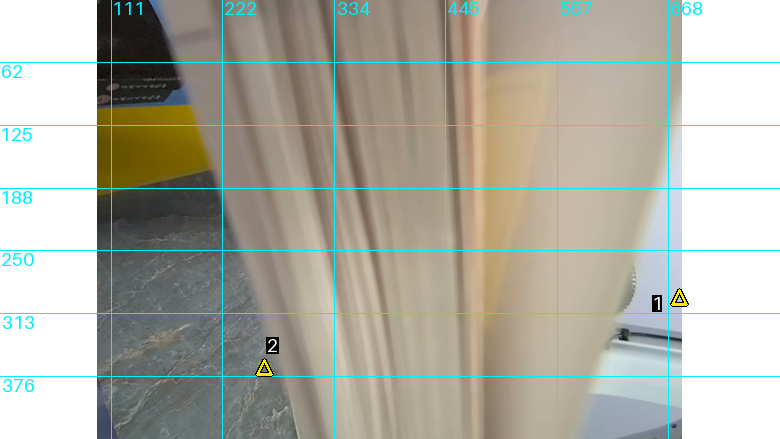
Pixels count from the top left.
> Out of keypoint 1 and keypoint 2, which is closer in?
keypoint 2
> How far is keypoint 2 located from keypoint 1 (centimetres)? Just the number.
69.8
